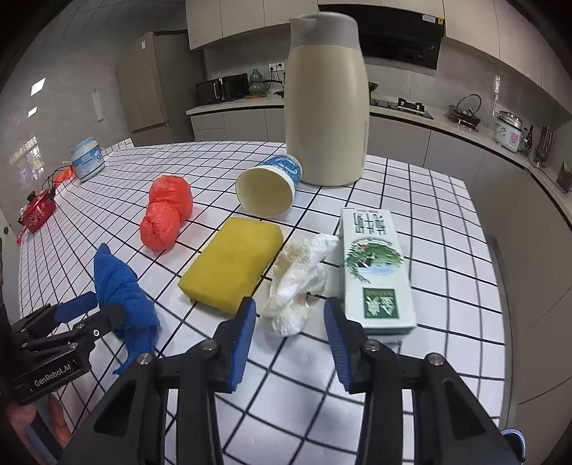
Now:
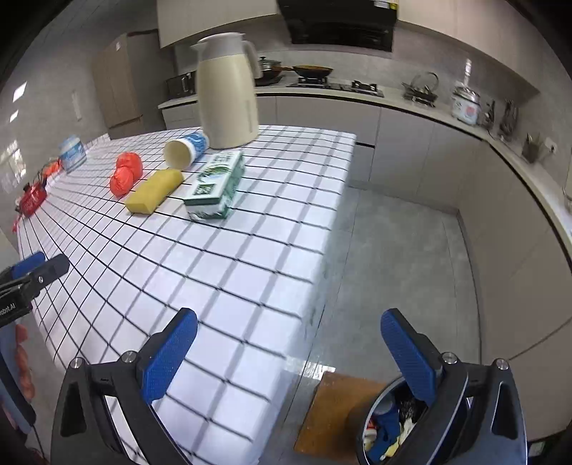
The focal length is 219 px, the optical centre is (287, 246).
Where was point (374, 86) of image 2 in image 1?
[419, 105]
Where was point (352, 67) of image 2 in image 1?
[395, 83]
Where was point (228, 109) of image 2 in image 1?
[341, 129]
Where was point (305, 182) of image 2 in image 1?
[465, 269]
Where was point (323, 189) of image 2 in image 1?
[485, 281]
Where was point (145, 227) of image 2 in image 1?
hidden
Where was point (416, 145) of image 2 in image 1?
[463, 172]
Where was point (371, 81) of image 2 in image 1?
[415, 99]
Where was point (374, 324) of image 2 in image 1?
hidden
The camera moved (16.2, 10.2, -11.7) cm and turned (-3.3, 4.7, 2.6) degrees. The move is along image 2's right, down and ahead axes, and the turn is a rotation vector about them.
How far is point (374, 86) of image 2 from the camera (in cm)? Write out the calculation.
Same point in image 1: (419, 105)
Lens distortion: too large to triangulate
Depth ≈ 128.2 cm
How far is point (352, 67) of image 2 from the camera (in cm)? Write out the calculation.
Same point in image 1: (395, 83)
Lens distortion: too large to triangulate
Depth ≈ 138.4 cm
